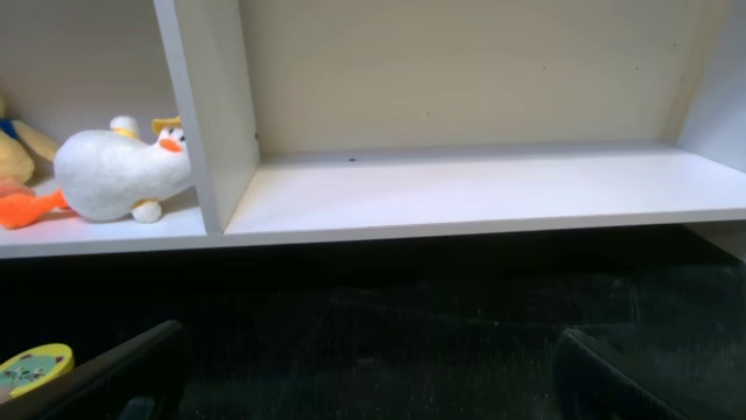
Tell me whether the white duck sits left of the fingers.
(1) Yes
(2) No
(1)
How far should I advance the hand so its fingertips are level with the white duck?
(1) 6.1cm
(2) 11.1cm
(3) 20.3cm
(3)
